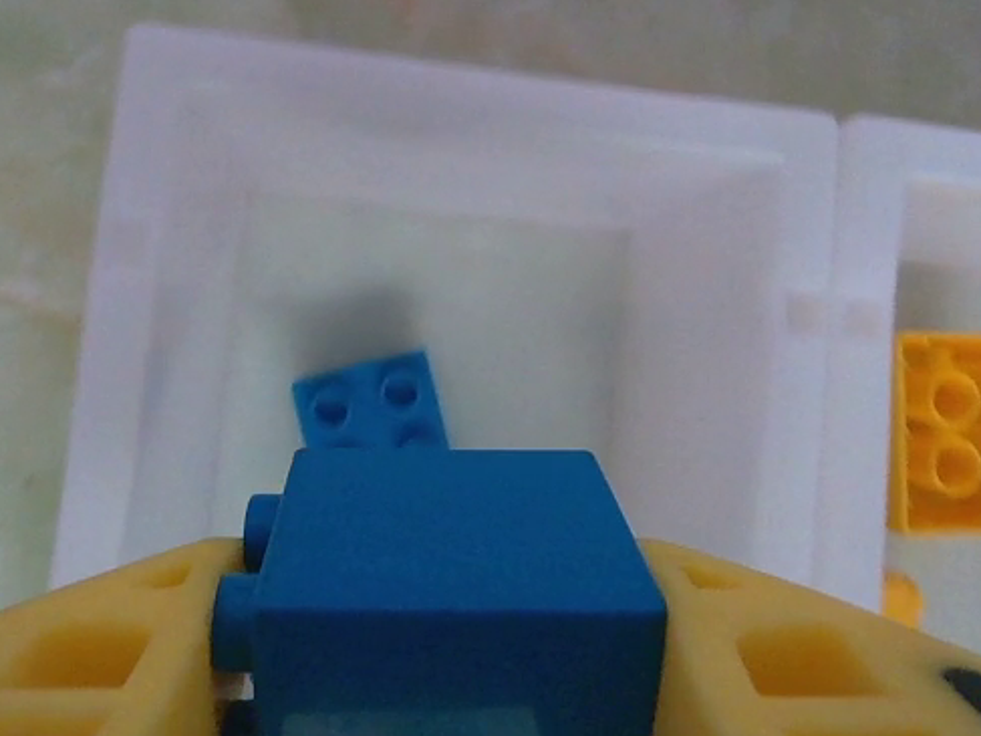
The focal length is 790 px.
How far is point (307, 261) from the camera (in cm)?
20.1
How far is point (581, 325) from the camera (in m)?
0.21
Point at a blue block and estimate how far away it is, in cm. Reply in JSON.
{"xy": [371, 402], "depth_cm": 17.9}
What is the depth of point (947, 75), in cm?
22.3
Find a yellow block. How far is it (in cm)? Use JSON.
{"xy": [957, 436], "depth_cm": 18.9}
